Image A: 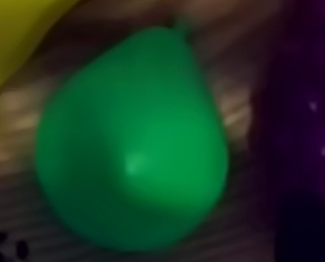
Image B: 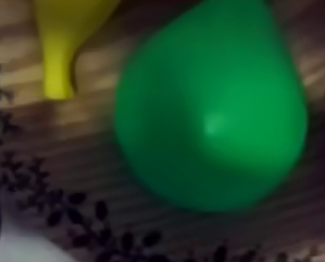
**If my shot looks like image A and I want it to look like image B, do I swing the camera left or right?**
left

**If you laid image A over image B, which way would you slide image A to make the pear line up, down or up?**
up

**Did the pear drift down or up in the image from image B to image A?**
down

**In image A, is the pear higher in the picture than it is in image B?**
no

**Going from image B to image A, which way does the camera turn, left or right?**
right

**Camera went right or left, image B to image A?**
right

